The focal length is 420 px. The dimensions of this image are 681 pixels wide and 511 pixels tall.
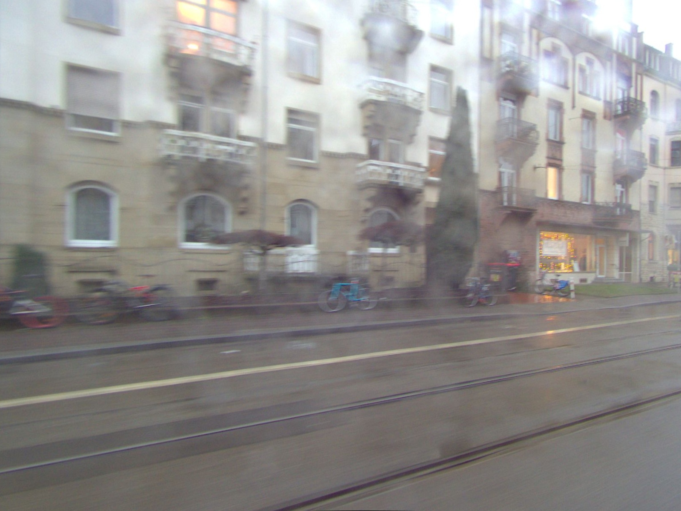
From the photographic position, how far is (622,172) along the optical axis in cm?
2873

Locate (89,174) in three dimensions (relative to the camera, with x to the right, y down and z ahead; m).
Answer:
(-8.21, -2.54, 14.34)

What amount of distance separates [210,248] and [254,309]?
19.3ft

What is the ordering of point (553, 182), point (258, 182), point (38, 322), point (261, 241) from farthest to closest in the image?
point (553, 182)
point (258, 182)
point (261, 241)
point (38, 322)

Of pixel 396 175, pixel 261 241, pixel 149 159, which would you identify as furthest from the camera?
pixel 396 175

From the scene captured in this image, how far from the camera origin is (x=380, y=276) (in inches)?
611

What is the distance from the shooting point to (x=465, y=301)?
1379 centimetres

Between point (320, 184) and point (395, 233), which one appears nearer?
point (395, 233)

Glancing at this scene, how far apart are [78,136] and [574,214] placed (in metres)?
26.4

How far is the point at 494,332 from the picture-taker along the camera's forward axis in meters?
8.65

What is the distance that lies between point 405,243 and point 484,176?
30.8 feet

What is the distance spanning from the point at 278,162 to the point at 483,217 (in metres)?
11.7

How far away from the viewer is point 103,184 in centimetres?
1471

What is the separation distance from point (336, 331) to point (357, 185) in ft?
34.1

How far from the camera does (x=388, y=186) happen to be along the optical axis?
719 inches

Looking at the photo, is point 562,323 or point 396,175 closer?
point 562,323

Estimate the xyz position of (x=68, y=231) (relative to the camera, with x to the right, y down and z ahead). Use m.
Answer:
(-8.86, -0.74, 14.31)

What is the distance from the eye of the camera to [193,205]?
2069cm

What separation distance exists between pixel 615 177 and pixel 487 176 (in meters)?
13.8

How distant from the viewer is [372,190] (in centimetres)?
1814

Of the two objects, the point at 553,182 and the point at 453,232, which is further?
the point at 553,182

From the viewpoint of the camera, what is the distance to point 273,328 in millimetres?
8582

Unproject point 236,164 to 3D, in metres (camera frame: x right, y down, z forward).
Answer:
(-3.67, -3.08, 15.12)
